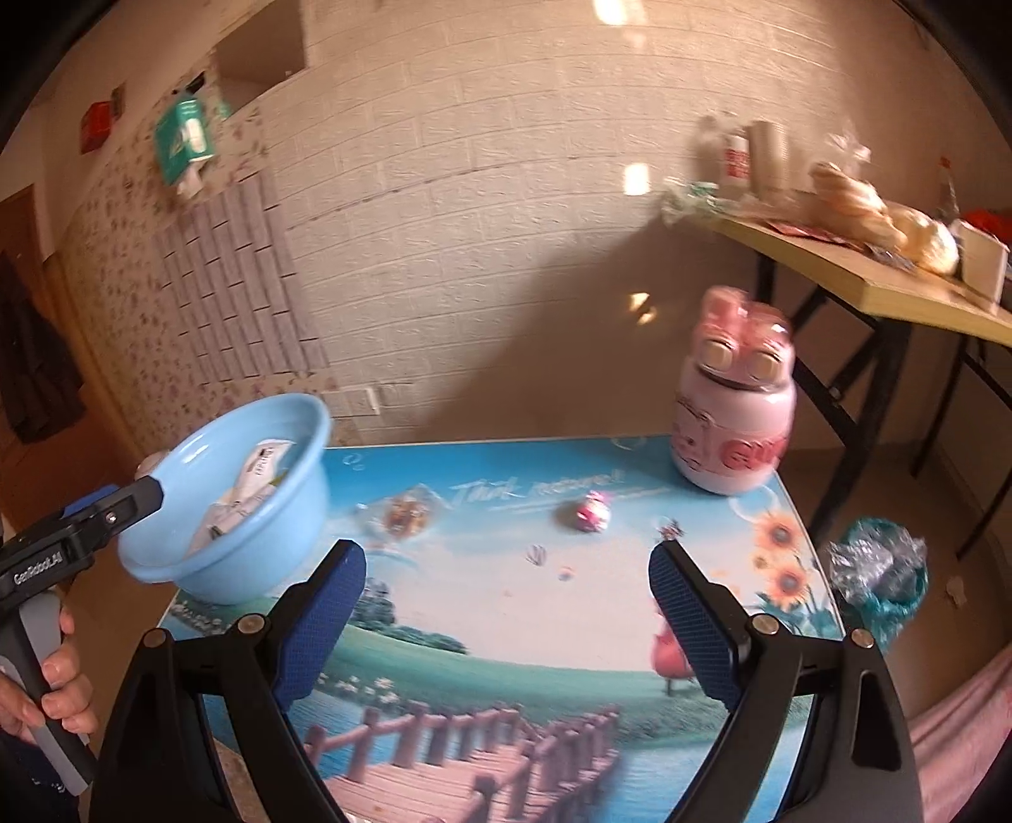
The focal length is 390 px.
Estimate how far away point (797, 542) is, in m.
0.237
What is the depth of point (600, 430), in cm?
99.8
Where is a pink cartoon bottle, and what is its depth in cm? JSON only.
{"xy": [735, 395], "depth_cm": 24.4}
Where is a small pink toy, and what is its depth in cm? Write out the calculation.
Position in the image: (592, 515)
Edge pixels: (592, 531), (594, 491)
Size in the image = sqrt((594 - 592)**2 + (531 - 491)**2) = 40 px
Real size ~ 3.2 cm
Depth = focal length * real size / size in the image = 390 * 3.2 / 40 = 31.2 cm
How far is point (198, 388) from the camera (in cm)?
111.3
